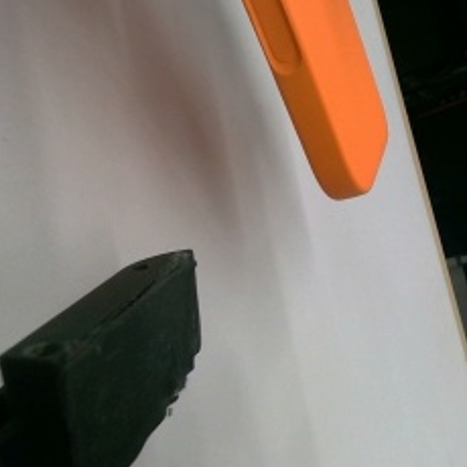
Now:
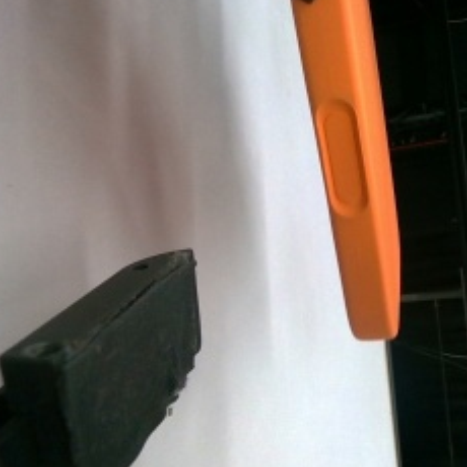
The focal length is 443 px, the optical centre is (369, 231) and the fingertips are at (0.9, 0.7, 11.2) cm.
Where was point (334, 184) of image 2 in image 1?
[269, 45]
